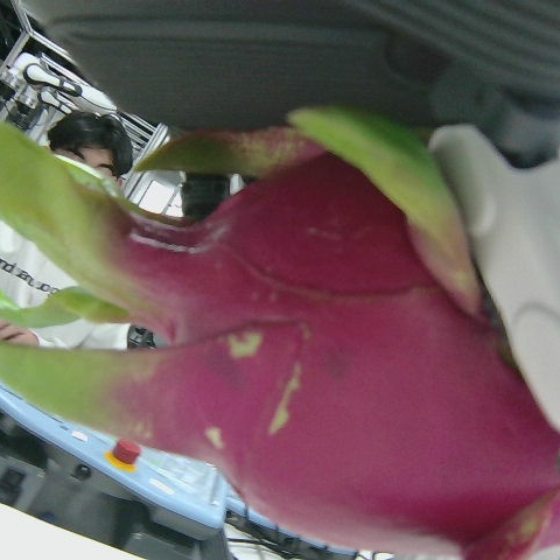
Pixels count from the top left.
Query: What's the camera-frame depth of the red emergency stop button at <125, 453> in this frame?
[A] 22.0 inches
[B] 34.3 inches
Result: [A] 22.0 inches
